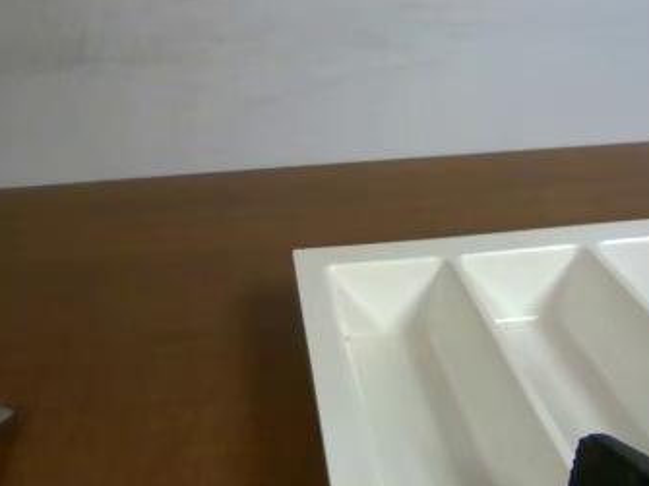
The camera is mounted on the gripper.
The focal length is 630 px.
Q: What depth does the camera see the spot at [35, 252] at?
A: about 18.9 inches
Q: Determine whether the spot at [595, 192] is positioned at a distance of less than 11 inches from the camera.
A: no
Q: Given the spot at [22, 382] and the spot at [305, 481], return the one farther from the camera.
A: the spot at [22, 382]
Q: Tell me which of the spot at [589, 105] and the spot at [260, 285] is more distant from the lens.
A: the spot at [589, 105]
Q: Find the depth of the spot at [274, 270].
A: about 17.8 inches
Q: I'd like to know the distance between the spot at [589, 105] and the spot at [22, 382].
A: about 21.6 inches
